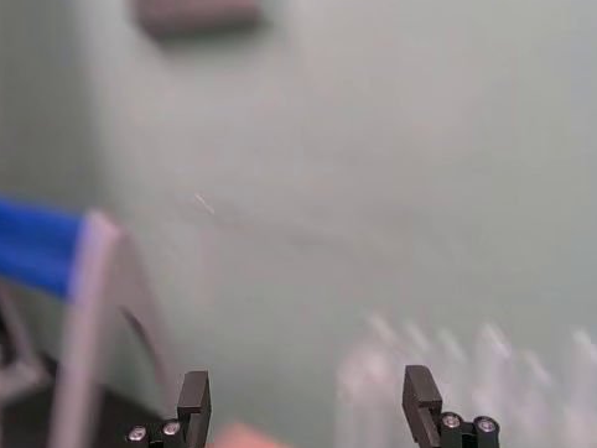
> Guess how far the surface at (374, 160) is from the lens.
64.2 centimetres
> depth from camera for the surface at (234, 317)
84.3 centimetres
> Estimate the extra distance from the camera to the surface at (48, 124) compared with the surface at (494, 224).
45.4 centimetres
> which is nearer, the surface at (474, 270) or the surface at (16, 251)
the surface at (16, 251)
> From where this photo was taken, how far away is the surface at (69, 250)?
38.5 centimetres
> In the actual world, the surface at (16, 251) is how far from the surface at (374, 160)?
42.7 centimetres
